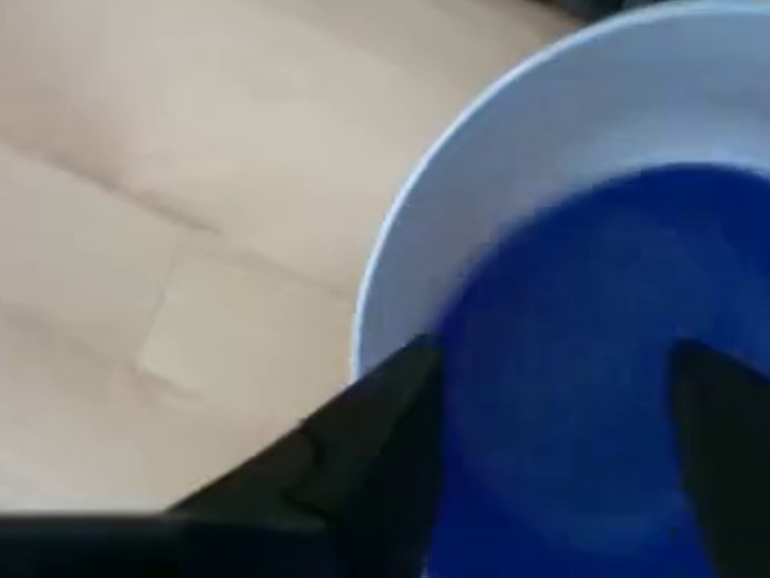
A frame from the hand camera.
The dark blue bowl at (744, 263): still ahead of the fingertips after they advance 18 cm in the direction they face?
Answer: No
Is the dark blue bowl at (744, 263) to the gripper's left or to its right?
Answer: Right
